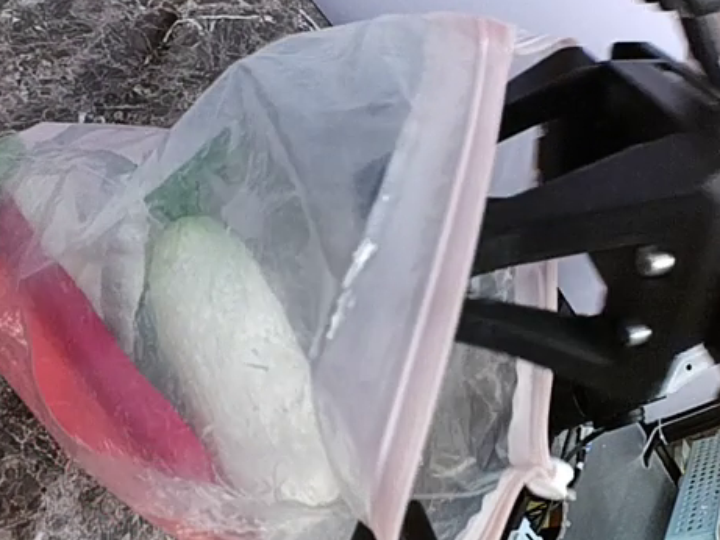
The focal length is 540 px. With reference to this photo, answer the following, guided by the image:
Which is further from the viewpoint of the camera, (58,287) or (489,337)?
(58,287)

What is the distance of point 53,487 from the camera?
0.809 feet

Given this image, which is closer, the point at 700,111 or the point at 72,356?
the point at 700,111

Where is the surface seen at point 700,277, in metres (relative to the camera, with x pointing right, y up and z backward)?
(0.065, -0.002, -0.089)

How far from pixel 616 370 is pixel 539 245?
4.1 cm

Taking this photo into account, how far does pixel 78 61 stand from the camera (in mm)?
366

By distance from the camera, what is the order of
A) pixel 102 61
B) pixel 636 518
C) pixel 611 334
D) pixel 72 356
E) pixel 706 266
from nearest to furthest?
1. pixel 706 266
2. pixel 611 334
3. pixel 72 356
4. pixel 102 61
5. pixel 636 518

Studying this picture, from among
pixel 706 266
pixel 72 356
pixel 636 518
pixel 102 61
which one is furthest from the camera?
pixel 636 518

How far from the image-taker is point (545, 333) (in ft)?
0.397

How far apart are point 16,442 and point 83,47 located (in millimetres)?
306

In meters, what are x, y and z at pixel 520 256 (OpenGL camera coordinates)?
(0.031, 0.002, -0.102)

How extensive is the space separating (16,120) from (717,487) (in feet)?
3.027

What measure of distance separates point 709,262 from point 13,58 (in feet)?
1.431

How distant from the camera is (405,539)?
0.255 ft

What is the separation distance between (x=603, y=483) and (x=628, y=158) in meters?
0.622

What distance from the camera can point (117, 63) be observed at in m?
0.391

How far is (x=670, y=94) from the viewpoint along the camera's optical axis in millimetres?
108

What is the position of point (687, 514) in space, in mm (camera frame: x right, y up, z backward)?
(465, -360, -616)

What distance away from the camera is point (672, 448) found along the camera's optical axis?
29.35 inches

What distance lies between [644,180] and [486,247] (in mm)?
35

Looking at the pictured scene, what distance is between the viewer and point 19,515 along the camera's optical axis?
0.226 metres

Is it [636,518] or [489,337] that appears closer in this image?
[489,337]

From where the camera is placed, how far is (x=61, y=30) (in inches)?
14.27
